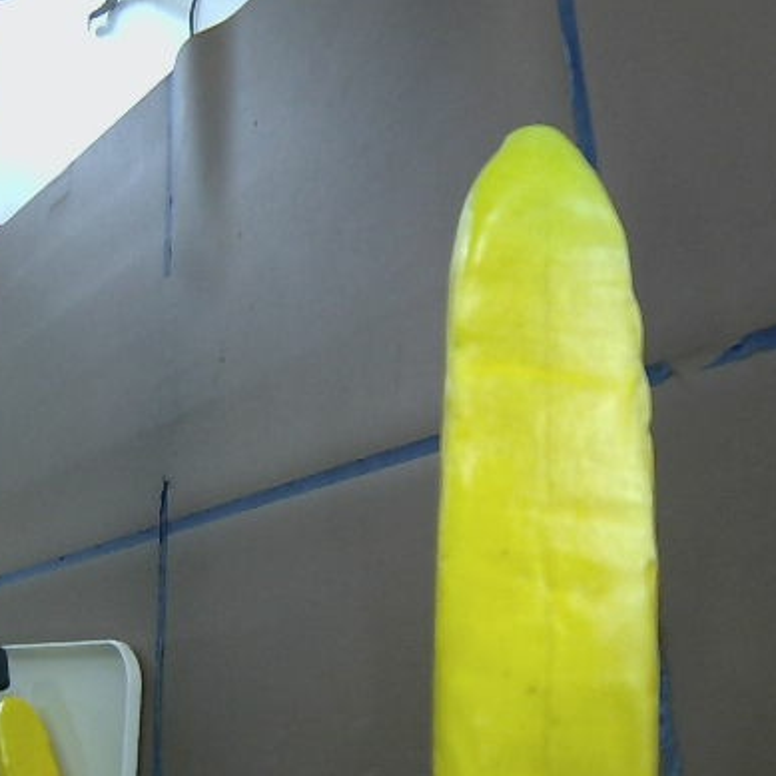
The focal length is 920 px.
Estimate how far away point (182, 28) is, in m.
1.022
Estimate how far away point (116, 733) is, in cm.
67.4
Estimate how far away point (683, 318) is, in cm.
40.6
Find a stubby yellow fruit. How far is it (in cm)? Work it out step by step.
Pixel: (549, 541)
Edges: (441, 515), (653, 515)
Size in pixels = 653 - 441 = 212 px
Real size ~ 2.9 cm
Distance from the camera = focal length * real size / size in pixels = 920 * 2.9 / 212 = 12.6 cm
